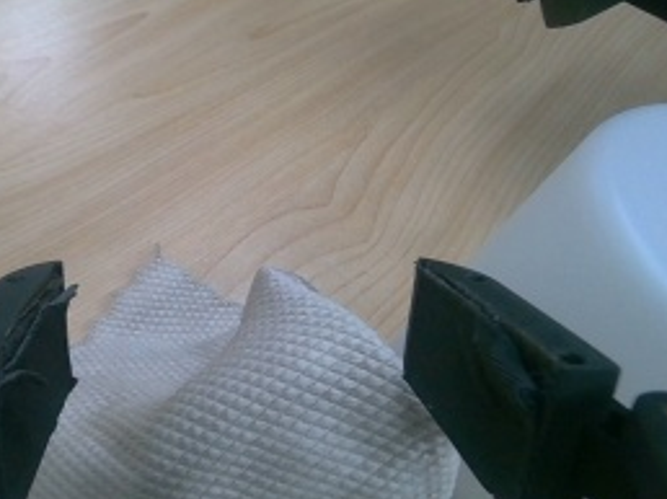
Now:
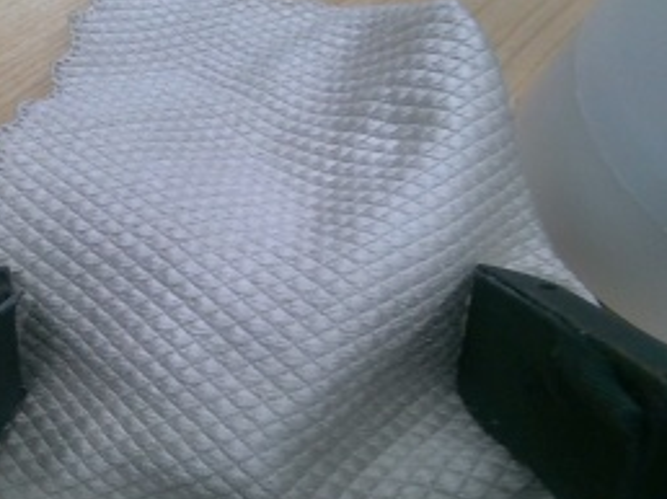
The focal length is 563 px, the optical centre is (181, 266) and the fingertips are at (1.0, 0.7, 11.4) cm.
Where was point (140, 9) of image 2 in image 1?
[160, 294]
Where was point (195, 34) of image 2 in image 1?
[186, 319]
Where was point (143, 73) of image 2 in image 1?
[144, 337]
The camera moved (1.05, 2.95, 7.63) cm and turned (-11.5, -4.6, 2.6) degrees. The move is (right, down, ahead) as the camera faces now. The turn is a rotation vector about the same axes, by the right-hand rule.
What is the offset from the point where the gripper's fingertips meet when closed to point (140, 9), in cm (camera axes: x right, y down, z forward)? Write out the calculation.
In image 1: (160, 294)
Lens distortion: small
Corrected for the turn = (160, 294) rotated by (11.5, 4.6, -2.6) degrees = (204, 180)
Disparity in y = 180 - 9 = 171 px
Pixels from centre = 180 - 266 = -86 px
Depth = (focal length * move down - pixels from centre * move ahead) / disparity = (563 * 2.95 - (-86) * 7.63) / 171 = (1660.85 - (-656.18)) / 171 = 2317.03 / 171 = 13.5 cm
Right of the camera = (x - centre x) * depth / focal length = (140 - 181) * 13.5 / 563 = -1.0 cm
Down from the camera = (y - centre y) * depth / focal length = (9 - 266) * 13.5 / 563 = -6.2 cm
Offset = (right, down, depth) - fingertips = (-1.0, -6.2, 13.5) - (1.0, 0.7, 11.4) = (-2.0, -6.9, 2.1) cm
Between the fingers? no
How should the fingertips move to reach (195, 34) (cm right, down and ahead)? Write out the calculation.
In image 1: (186, 319)
Lens distortion: small
Corrected for the turn = (186, 319) rotated by (11.5, 4.6, -2.6) degrees = (231, 204)
Disparity in y = 204 - 34 = 170 px
Pixels from centre = 204 - 266 = -62 px
Depth = (focal length * move down - pixels from centre * move ahead) / disparity = (563 * 2.95 - (-62) * 7.63) / 170 = (1660.85 - (-473.06)) / 170 = 2133.91 / 170 = 12.6 cm
Right of the camera = (x - centre x) * depth / focal length = (195 - 181) * 12.6 / 563 = 0.3 cm
Down from the camera = (y - centre y) * depth / focal length = (34 - 266) * 12.6 / 563 = -5.2 cm
Offset = (right, down, depth) - fingertips = (0.3, -5.2, 12.6) - (1.0, 0.7, 11.4) = (-0.7, -5.9, 1.2) cm
Between the fingers? no
